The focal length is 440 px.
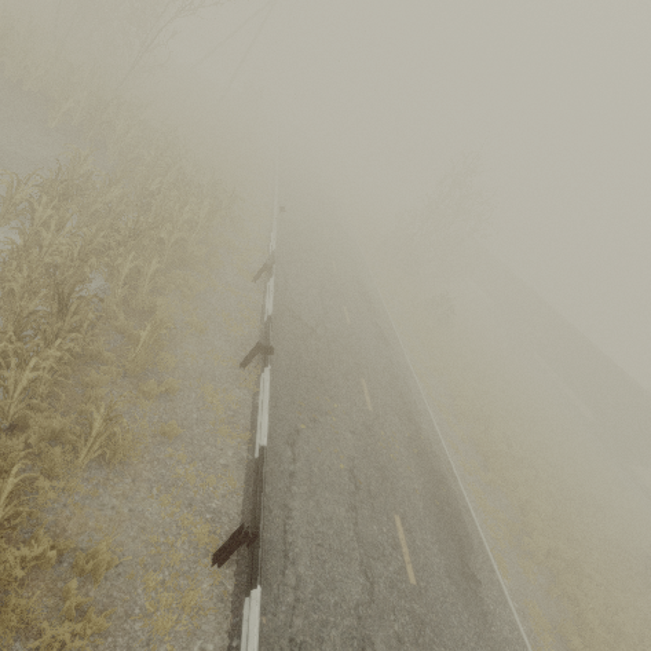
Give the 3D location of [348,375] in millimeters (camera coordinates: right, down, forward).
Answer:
(814, 1530, 14543)

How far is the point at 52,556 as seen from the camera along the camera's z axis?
589 centimetres

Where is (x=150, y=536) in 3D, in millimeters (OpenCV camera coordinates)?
(-2515, 3024, 7077)

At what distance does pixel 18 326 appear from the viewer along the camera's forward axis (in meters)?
6.90

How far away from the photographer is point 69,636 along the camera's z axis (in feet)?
17.4

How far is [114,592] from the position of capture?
6.32 m

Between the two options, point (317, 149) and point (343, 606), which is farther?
point (317, 149)

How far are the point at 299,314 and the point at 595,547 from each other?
14.5 m

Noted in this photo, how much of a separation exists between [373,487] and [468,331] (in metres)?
25.1

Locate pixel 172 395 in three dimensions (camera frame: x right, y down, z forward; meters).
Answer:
(-3.05, 1.35, 9.44)

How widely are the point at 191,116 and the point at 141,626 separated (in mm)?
28760

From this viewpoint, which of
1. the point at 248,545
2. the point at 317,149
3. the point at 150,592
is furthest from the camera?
the point at 317,149

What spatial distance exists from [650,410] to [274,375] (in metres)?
29.9

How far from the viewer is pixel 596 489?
23.2m

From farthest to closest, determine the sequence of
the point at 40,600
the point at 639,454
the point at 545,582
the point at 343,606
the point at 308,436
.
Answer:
the point at 639,454 > the point at 545,582 > the point at 308,436 > the point at 343,606 > the point at 40,600

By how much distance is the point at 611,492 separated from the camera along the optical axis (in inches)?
995

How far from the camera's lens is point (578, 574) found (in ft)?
47.2

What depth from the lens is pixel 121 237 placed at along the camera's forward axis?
10.4 metres

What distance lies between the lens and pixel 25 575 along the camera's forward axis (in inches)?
232

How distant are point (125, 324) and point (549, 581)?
1390cm

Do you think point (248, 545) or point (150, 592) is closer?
point (150, 592)
